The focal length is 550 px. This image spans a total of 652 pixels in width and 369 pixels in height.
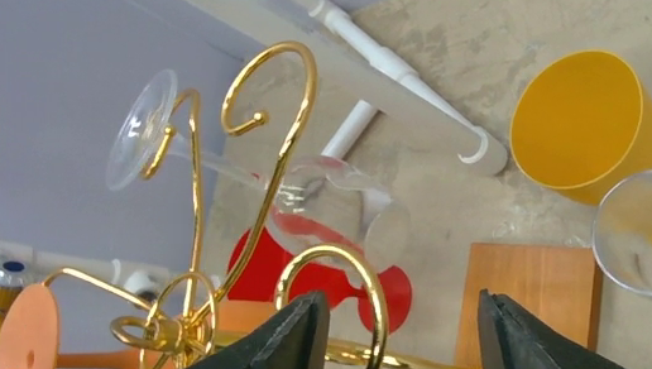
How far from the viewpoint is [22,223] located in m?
0.76

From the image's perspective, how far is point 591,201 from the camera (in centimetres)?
30.7

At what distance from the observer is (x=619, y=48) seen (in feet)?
1.50

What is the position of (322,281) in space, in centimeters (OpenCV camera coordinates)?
(-0.1, 8.9, 51.1)

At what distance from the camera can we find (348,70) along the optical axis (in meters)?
0.39

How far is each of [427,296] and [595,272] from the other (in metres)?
0.18

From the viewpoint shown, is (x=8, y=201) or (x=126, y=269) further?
(x=8, y=201)

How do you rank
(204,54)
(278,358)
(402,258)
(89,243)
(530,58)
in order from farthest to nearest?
1. (204,54)
2. (89,243)
3. (402,258)
4. (530,58)
5. (278,358)

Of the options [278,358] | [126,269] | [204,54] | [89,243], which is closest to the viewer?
[278,358]

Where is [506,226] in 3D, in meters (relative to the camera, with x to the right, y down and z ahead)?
(0.168, 0.040, 0.494)

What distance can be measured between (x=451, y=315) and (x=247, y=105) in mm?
539

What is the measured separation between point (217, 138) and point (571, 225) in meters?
0.64

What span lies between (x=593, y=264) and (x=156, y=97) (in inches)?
12.98

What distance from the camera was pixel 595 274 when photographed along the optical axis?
1.316 feet

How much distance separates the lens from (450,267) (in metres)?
0.53

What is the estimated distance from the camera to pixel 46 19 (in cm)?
80.1

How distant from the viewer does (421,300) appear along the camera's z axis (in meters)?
0.54

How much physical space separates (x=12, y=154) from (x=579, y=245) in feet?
2.28

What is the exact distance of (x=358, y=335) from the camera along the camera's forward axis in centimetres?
59.4

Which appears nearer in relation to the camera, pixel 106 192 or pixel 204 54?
pixel 106 192

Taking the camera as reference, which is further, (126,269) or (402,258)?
(126,269)

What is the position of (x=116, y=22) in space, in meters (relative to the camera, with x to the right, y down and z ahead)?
(-0.303, -0.239, 0.864)

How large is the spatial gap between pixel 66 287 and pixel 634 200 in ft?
2.46
